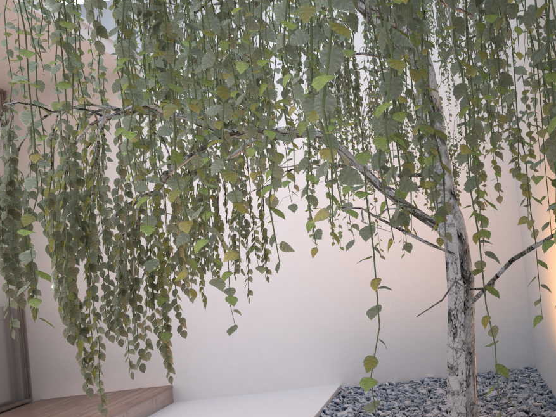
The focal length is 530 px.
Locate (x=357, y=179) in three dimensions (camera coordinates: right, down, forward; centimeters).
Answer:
(8, -3, 54)

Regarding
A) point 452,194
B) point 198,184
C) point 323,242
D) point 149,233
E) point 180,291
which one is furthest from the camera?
point 180,291

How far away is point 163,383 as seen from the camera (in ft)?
14.6

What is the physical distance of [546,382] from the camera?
3.10m

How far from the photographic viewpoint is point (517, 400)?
2877 millimetres

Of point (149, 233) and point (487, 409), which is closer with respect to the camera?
point (149, 233)

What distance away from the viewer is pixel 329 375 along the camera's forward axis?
4.06 m

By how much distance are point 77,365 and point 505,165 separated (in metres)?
3.65

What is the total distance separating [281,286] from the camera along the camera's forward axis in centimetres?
423

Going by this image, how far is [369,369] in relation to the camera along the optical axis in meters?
0.85

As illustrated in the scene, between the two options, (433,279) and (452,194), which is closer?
(452,194)

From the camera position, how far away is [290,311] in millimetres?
4191

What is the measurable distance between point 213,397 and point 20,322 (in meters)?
1.64

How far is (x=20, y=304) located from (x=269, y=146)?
9.84ft

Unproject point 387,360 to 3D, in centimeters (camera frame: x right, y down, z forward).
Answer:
(81, 115, 393)

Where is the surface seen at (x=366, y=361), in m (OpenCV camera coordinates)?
(0.14, 0.25, 0.85)

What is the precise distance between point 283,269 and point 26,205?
2865 mm

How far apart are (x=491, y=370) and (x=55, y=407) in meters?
3.16

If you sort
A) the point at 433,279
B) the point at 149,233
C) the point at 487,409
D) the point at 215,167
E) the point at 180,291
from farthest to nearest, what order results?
the point at 180,291 > the point at 433,279 > the point at 487,409 > the point at 149,233 > the point at 215,167

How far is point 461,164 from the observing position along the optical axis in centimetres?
97

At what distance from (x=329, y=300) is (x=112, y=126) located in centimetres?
221

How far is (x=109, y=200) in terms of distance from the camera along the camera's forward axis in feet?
5.72

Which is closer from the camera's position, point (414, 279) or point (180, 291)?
point (414, 279)
